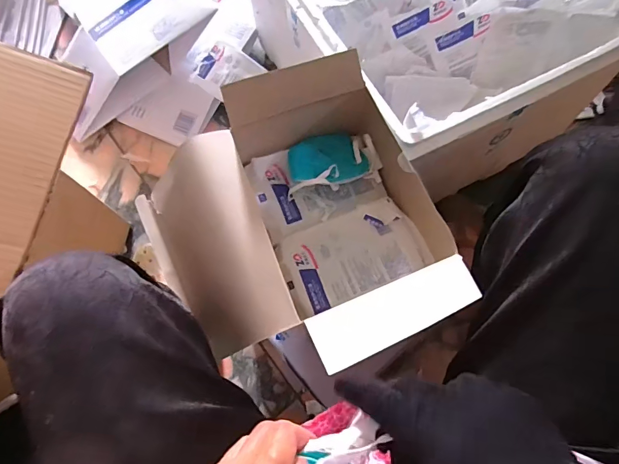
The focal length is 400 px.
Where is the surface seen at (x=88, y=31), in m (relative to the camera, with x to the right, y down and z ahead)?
(-0.484, -0.440, 0.890)

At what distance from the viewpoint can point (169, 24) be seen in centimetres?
87.3

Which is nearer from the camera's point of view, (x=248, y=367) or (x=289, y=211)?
(x=289, y=211)

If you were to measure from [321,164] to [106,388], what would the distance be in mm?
356

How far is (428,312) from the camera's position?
0.390 metres

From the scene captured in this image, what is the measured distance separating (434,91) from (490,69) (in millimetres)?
96

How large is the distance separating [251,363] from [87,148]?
61.9 cm

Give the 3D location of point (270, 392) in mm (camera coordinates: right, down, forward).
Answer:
(-69, 291, 724)

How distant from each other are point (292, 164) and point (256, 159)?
2.88 inches

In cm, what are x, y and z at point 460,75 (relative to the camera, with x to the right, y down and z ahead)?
(25.9, -26.8, 67.0)

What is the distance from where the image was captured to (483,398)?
236 millimetres

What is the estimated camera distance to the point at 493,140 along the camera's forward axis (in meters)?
0.617

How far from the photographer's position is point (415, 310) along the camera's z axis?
1.303 ft

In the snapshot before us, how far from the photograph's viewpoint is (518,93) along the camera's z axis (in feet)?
1.832

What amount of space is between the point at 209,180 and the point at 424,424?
361mm

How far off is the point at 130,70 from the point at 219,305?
650mm

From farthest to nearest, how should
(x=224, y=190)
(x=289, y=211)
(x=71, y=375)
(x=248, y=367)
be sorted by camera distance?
(x=248, y=367) → (x=289, y=211) → (x=224, y=190) → (x=71, y=375)

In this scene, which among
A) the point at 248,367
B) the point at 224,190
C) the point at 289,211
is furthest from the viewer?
the point at 248,367

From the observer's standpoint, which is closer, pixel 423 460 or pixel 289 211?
pixel 423 460

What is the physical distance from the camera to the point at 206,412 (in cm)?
31.7

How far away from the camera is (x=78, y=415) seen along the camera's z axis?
27.6 cm

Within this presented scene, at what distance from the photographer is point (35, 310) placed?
285 mm

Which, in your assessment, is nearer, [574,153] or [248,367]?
[574,153]
